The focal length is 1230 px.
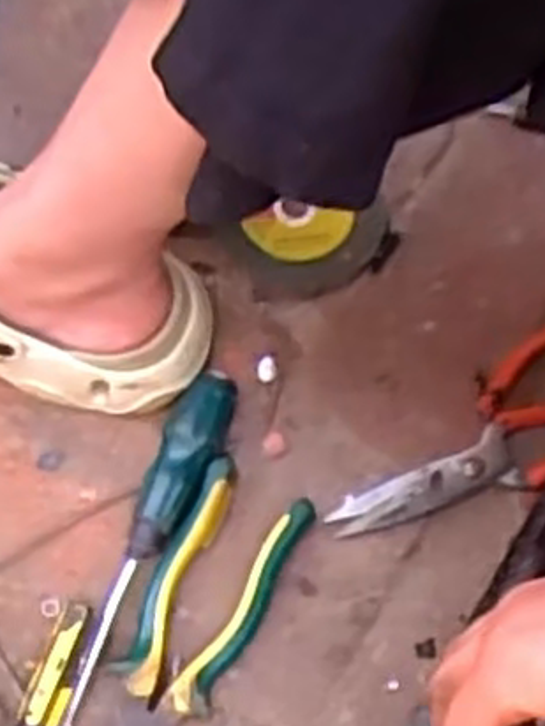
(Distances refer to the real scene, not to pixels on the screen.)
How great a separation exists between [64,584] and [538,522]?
0.794 ft

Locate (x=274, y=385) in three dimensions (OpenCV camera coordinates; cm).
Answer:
(0.0, 1.2, 66.8)

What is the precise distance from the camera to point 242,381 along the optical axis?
0.670 metres

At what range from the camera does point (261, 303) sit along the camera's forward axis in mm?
684

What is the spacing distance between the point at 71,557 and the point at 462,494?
0.681ft

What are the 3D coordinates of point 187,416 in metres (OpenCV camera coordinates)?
(-0.043, 0.027, 0.616)

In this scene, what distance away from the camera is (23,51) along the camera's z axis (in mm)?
656

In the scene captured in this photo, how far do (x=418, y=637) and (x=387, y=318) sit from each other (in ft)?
0.583

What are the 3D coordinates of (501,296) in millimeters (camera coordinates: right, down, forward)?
(127, -36, 710)

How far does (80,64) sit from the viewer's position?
654 millimetres

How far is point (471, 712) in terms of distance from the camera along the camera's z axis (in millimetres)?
406

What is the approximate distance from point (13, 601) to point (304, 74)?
1.129 feet

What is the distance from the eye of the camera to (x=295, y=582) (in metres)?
0.621

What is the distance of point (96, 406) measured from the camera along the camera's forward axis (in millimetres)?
638

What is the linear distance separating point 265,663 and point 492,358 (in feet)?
0.703

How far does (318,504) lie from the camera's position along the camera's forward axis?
649 mm

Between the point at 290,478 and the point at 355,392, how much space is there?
63 millimetres

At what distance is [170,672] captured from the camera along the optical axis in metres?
0.600
